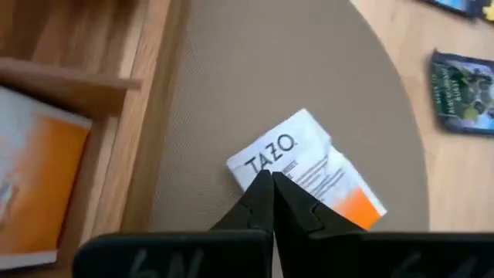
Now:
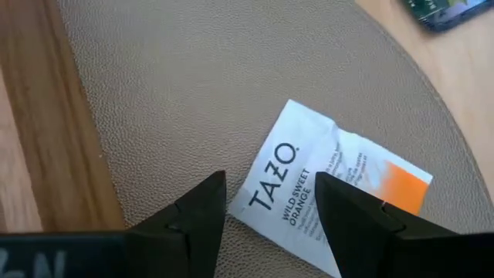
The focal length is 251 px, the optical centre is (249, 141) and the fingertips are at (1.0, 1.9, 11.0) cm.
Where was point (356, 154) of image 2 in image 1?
[337, 167]
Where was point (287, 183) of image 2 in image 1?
[278, 164]
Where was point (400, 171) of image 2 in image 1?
[365, 196]
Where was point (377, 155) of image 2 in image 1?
[352, 176]
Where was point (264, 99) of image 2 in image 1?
[288, 99]
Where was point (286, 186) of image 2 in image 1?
[276, 166]
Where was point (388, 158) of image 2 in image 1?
[359, 183]
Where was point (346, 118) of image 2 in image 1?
[340, 140]
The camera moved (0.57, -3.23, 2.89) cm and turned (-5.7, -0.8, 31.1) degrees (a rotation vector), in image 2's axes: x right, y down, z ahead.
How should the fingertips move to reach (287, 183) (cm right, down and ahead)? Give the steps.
Match in image 1: (278, 164)
Lens distortion: small
Without the rotation = (278, 164) rotated by (5.7, 0.8, -31.1) degrees = (282, 121)
Disparity in y = 121 − 183 = -62 px
Pixels from centre = 121 − 141 = -20 px
Depth = (focal length × move down − pixels from centre × move ahead) / disparity = (251 × (-3.23) − (-20) × 2.89) / (-62) = (-810.73 − (-57.8)) / (-62) = -752.93 / (-62) = 12.1 cm
Right of the camera = (x − centre x) × depth / focal length = (287 − 249) × 12.1 / 251 = 1.8 cm
Down from the camera = (y − centre y) × depth / focal length = (183 − 141) × 12.1 / 251 = 2.0 cm
Offset = (right, down, depth) − fingertips = (1.8, 2.0, 12.1) − (1.0, 1.9, 11.0) = (0.8, 0.1, 1.1) cm
Between the fingers? maybe
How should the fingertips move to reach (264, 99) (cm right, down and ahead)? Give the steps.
Match in image 1: (288, 99)
Lens distortion: small
Without the rotation = (288, 99) rotated by (5.7, 0.8, -31.1) degrees = (258, 58)
Disparity in y = 58 − 99 = -41 px
Pixels from centre = 58 − 141 = -83 px
Depth = (focal length × move down − pixels from centre × move ahead) / disparity = (251 × (-3.23) − (-83) × 2.89) / (-41) = (-810.73 − (-239.87)) / (-41) = -570.86 / (-41) = 13.9 cm
Right of the camera = (x − centre x) × depth / focal length = (264 − 249) × 13.9 / 251 = 0.8 cm
Down from the camera = (y − centre y) × depth / focal length = (99 − 141) × 13.9 / 251 = -2.3 cm
Offset = (right, down, depth) − fingertips = (0.8, -2.3, 13.9) − (1.0, 1.9, 11.0) = (-0.2, -4.2, 2.9) cm
Between the fingers? no
